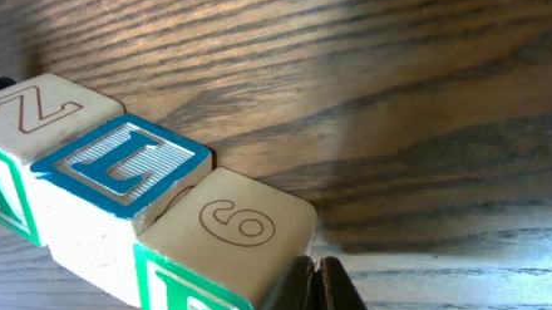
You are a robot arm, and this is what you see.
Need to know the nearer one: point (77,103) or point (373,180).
point (373,180)
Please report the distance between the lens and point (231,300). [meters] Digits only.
0.081
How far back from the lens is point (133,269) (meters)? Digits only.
0.094
